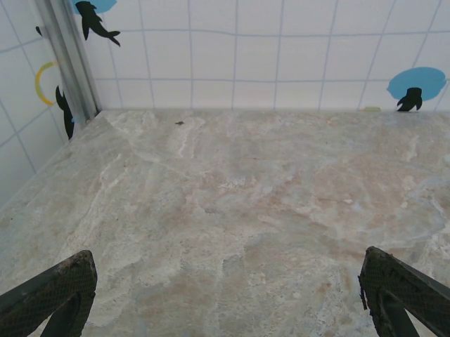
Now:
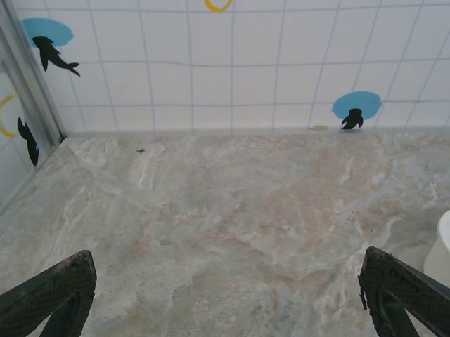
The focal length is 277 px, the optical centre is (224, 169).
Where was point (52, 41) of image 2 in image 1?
[94, 7]
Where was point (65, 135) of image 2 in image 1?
[101, 109]
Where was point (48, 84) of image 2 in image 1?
[88, 54]
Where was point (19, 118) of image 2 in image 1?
[57, 87]
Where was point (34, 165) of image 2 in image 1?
[69, 138]
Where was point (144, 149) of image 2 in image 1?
[183, 122]
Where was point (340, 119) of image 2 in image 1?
[396, 99]
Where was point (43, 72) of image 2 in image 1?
[83, 41]
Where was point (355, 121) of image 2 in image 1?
[413, 103]
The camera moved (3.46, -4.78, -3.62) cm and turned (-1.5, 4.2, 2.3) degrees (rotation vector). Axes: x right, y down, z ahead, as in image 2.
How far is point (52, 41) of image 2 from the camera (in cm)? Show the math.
Same point in image 1: (94, 7)
Lens distortion: small
Without the rotation = (94, 7) rotated by (1.5, -4.2, -2.3) degrees = (59, -4)
Parallax in y = -4 - 41 = -45 px
Pixels from centre = -4 - 169 = -173 px
Depth = (focal length × move down - pixels from centre × move ahead) / parallax = (277 × (-4.78) - (-173) × (-3.62)) / (-45) = (-1324.06 - 626.26) / (-45) = -1950.32 / (-45) = 43.3 cm
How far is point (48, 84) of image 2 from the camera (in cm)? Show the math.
Same point in image 1: (88, 54)
Lens distortion: small
Without the rotation = (88, 54) rotated by (1.5, -4.2, -2.3) degrees = (55, 47)
Parallax in y = 47 - 84 = -37 px
Pixels from centre = 47 - 169 = -122 px
Depth = (focal length × move down - pixels from centre × move ahead) / parallax = (277 × (-4.78) - (-122) × (-3.62)) / (-37) = (-1324.06 - 441.64) / (-37) = -1765.7 / (-37) = 47.7 cm
